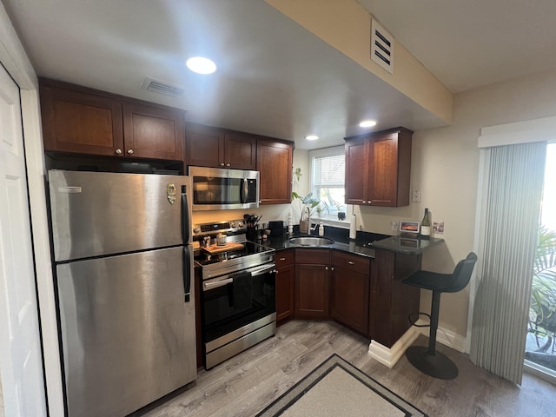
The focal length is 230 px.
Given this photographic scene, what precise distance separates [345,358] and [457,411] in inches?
33.3

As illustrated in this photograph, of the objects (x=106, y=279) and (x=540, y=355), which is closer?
(x=106, y=279)

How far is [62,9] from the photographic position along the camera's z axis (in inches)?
33.5

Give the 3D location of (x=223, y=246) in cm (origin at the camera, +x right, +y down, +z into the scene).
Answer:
(-59, 41, 248)

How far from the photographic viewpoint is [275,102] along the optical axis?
1.77m

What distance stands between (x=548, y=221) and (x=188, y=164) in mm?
3106

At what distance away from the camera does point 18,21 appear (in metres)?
0.89

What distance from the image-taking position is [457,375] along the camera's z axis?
6.50 feet

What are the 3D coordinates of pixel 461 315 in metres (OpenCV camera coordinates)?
(1.84, 1.07, 2.30)

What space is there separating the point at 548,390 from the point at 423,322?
0.93 m

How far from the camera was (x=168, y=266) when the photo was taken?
171 centimetres

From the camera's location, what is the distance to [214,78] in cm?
139

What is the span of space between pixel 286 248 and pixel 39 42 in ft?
7.51

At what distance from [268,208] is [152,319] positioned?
189cm

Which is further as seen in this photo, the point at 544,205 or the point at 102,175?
the point at 544,205

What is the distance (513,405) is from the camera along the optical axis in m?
1.71

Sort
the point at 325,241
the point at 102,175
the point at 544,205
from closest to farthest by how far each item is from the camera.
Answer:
the point at 102,175
the point at 544,205
the point at 325,241

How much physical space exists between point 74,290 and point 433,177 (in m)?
3.18

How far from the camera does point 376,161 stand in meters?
2.54

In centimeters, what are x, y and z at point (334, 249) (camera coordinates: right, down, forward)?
(64, 47, 260)

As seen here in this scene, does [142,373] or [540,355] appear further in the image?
[540,355]

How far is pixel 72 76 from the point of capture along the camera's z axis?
1.34 m

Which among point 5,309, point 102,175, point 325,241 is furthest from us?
point 325,241
